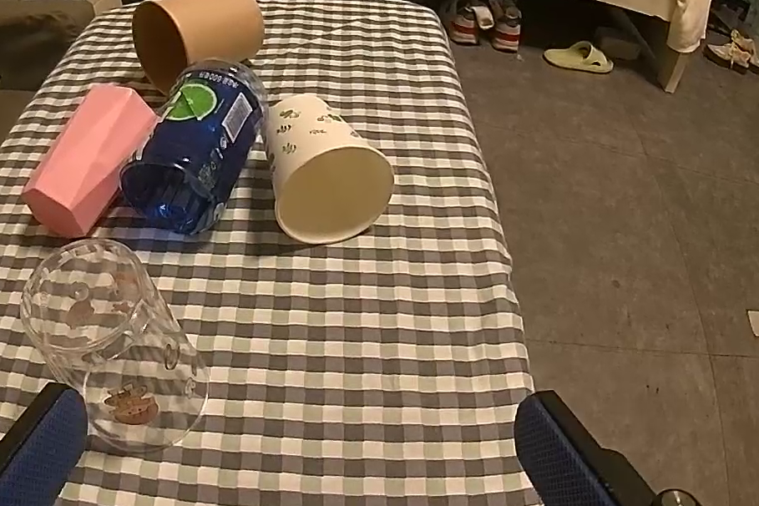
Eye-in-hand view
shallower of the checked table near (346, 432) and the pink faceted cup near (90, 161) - The checked table.
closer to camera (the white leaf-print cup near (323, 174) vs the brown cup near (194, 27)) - The white leaf-print cup.
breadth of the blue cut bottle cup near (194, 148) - 60 mm.
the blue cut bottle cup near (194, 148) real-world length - 124 mm.
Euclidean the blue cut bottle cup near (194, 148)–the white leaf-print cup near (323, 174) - 76 mm.
